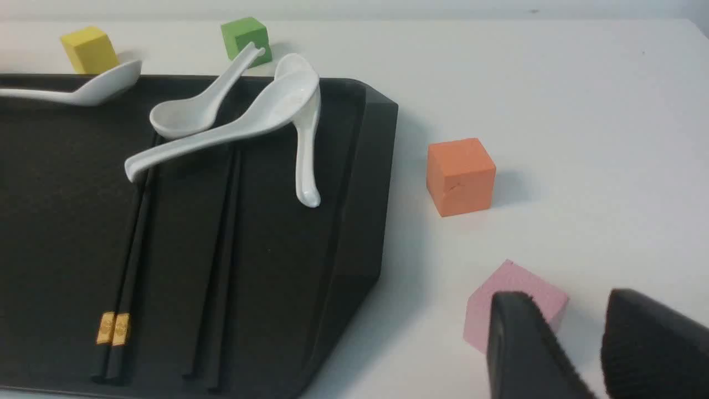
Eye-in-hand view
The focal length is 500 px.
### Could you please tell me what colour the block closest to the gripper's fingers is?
Pink

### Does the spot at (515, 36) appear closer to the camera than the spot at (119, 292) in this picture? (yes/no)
no

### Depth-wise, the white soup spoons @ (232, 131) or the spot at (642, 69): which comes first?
the white soup spoons @ (232, 131)

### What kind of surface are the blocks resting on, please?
They are resting on a smooth white tabletop.

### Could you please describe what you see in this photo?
A black tray holding several white spoons and some black chopsticks, two of them with gold-coloured bands, sits on a white table. Yellow, green, orange and pink blocks are placed around the tray. The dark fingers of a gripper are visible at the bottom right.

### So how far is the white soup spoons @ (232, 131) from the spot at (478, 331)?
roughly 23.4 cm

